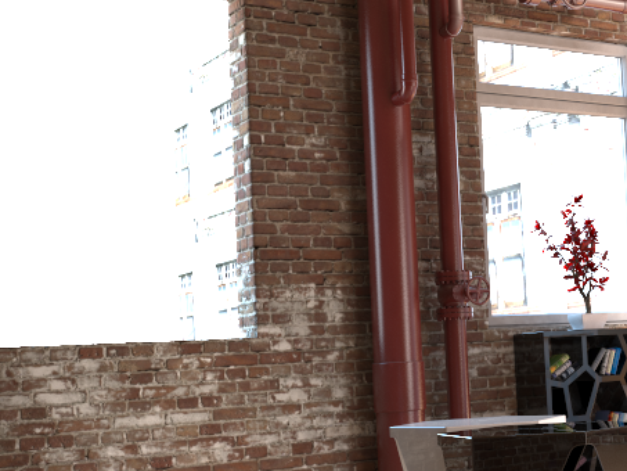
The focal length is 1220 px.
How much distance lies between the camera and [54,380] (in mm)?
5856

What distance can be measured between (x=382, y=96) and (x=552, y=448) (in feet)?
11.6

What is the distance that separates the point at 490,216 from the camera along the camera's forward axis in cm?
712

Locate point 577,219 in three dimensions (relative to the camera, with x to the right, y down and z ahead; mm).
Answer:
(1624, -101, 7405)

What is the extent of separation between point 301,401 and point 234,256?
28263 mm

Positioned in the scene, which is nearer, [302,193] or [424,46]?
[302,193]

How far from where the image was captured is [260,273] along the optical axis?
6355 mm

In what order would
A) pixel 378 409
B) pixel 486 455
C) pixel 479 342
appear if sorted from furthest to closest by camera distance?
pixel 479 342, pixel 378 409, pixel 486 455

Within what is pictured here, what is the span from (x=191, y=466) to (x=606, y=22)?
3.76 meters

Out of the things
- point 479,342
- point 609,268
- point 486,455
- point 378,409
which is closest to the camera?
point 486,455

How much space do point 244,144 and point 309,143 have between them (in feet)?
1.12

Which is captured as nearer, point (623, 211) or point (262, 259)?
point (262, 259)

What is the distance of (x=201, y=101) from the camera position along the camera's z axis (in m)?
37.0

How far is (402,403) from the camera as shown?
627 cm

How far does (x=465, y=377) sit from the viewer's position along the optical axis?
652cm

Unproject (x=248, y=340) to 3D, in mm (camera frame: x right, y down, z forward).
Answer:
(-316, 529, 6286)

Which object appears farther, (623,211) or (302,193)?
(623,211)

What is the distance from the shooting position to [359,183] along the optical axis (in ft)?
21.9

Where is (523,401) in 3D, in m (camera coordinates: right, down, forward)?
(1.20, 0.95, 6.87)

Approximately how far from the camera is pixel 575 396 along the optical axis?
694 centimetres

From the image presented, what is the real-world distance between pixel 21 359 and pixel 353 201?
188 cm

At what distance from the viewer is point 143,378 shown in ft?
19.8

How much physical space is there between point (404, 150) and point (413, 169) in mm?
126
